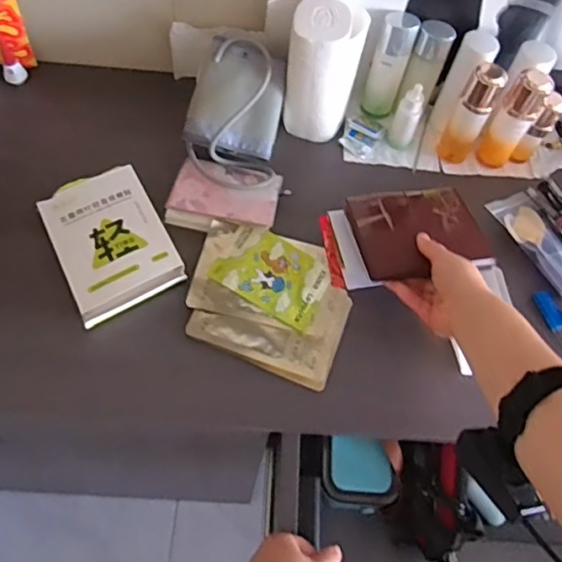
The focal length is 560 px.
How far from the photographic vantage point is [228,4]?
2.222 ft

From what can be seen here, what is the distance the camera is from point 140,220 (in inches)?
26.80

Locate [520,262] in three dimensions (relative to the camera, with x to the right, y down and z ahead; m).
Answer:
(0.301, -0.031, 0.704)

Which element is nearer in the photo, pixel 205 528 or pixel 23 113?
pixel 23 113

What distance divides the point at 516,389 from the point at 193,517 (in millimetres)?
996

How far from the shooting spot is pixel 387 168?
77.6cm

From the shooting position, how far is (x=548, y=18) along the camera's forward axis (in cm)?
65.5

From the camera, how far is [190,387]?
0.663m

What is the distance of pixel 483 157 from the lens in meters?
0.770

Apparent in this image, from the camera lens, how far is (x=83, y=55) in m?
0.789

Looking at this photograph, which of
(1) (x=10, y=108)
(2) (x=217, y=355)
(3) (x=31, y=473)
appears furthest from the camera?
(3) (x=31, y=473)

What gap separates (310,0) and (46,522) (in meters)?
1.177

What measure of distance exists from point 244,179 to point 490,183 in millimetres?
351

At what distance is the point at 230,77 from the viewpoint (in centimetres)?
68.9

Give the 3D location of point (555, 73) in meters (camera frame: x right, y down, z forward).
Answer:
(0.370, -0.280, 0.690)

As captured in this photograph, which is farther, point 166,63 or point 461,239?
point 166,63

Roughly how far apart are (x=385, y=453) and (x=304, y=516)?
0.349ft

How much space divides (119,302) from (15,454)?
0.769 metres

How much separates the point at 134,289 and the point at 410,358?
13.11 inches

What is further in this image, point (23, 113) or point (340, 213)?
point (23, 113)

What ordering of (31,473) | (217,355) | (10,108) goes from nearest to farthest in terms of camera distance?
1. (217,355)
2. (10,108)
3. (31,473)

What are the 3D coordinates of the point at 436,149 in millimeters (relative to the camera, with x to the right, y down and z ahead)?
(227, -196, 779)

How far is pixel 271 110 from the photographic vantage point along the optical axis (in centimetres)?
70.5
